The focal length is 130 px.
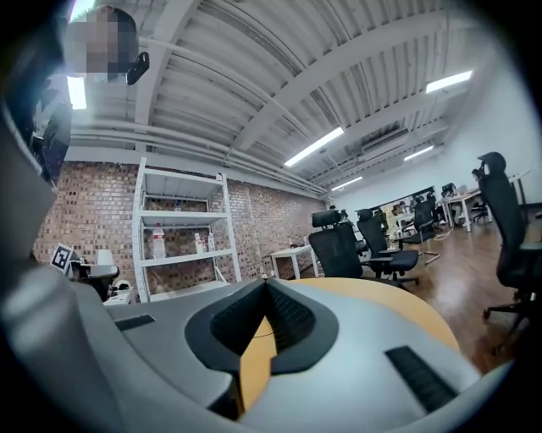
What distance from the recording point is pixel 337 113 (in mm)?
1764

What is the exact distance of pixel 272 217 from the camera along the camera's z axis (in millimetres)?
2781

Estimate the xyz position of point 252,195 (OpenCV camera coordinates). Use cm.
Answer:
(-36.8, -40.6, 256.3)

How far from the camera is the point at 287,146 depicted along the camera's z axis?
2.524 meters

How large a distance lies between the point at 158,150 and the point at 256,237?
2198 millimetres

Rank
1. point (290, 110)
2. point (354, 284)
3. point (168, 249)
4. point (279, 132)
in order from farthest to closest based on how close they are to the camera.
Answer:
point (279, 132)
point (290, 110)
point (168, 249)
point (354, 284)

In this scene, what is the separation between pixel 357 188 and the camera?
150.91 inches

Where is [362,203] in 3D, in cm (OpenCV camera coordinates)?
(306.5, -41.2, 372.9)

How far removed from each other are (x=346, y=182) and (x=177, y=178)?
4.753 m

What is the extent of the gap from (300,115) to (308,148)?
0.585m

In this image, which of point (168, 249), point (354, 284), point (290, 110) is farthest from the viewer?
point (290, 110)

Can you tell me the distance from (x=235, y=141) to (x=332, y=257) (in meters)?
2.275

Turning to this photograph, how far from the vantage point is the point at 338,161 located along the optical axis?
3.446m

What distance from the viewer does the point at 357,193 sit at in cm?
384.7

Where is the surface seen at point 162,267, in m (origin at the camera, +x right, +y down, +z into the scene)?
(-1.286, 0.616, 1.185)

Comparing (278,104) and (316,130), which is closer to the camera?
(278,104)

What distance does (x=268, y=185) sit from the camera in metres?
2.961

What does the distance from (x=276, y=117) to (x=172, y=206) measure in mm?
1845

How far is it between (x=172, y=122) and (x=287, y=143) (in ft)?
6.856

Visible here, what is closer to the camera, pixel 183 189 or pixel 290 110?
pixel 183 189

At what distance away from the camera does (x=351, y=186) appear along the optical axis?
158.23 inches

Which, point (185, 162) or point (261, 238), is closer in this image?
point (185, 162)

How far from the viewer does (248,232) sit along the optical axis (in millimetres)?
2242
